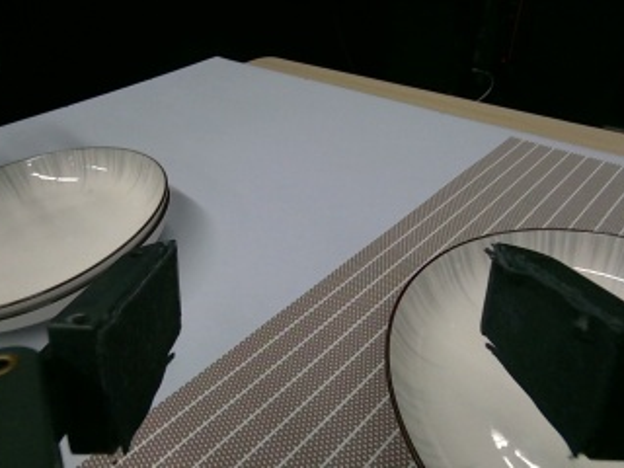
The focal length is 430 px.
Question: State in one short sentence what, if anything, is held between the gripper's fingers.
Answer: Nothing is held between the gripper's open fingers.

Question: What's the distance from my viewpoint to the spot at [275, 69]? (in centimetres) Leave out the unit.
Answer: 62.0

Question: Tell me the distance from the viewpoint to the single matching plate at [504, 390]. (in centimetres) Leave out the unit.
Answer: 19.9

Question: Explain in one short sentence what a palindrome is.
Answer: A palindrome is a word or phrase that reads the same forwards and backwards.

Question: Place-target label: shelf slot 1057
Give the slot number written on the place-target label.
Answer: Slot 1057

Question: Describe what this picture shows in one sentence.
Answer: Two dark gripper fingers are seen over a white-covered table with stacked pale, dark-rimmed dishes on the left and a similar dish on a striped brown placemat on the right.

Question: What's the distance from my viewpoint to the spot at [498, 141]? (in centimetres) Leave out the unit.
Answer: 38.8

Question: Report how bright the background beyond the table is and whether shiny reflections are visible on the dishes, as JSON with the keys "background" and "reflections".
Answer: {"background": "very dark", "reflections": true}

